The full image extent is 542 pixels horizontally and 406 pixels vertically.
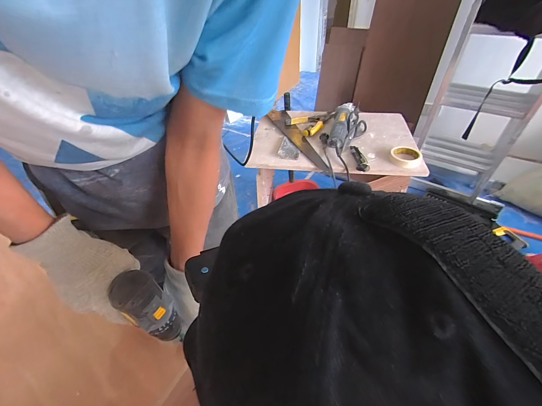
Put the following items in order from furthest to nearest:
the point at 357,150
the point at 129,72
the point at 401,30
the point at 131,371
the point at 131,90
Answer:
the point at 401,30 > the point at 357,150 > the point at 131,371 > the point at 131,90 > the point at 129,72

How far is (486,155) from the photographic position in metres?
1.205

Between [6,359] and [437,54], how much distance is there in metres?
1.955

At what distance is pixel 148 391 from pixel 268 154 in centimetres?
72.6

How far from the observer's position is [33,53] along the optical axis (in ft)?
0.520

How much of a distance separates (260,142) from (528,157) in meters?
1.291

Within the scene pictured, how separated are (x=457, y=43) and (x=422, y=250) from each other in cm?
131.8

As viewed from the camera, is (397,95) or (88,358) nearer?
(88,358)

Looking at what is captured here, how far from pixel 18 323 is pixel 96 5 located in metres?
0.717

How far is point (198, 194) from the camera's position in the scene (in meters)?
0.378

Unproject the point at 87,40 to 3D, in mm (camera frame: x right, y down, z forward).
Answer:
(-112, -100, 157)

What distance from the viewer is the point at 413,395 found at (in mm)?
65

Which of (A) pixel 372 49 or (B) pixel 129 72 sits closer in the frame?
(B) pixel 129 72

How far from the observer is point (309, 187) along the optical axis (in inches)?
55.26

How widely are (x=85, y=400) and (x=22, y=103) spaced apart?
0.512m

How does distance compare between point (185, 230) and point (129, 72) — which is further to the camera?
point (185, 230)

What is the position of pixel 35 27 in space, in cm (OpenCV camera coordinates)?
(-13.2, -9.9, 14.4)

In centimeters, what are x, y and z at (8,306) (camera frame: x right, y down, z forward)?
(-60.0, 23.6, 58.3)

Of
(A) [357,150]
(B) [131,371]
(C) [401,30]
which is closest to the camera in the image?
(B) [131,371]

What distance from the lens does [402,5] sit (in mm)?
1306

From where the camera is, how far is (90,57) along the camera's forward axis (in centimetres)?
16.6

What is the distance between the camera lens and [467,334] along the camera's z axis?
0.067 meters

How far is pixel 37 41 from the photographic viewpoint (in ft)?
0.493
